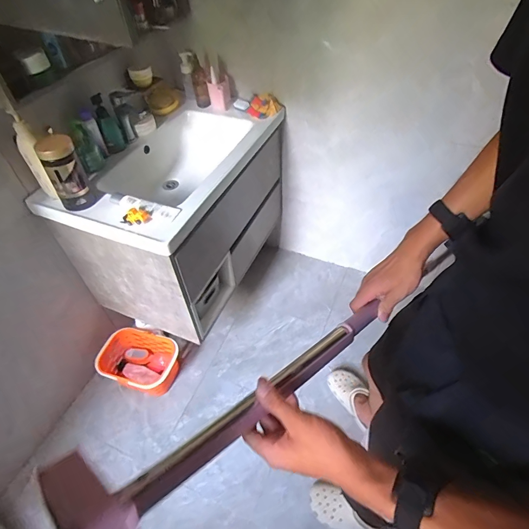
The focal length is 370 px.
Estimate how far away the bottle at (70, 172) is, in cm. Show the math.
Edges: (48, 133), (86, 209)
Actual size ≈ 24.0 cm
Size in the image = √((86 - 48)² + (209 - 133)²) = 85 px
Depth = focal length · actual size / size in the image = 370 · 24.0 / 85 = 104.5 cm
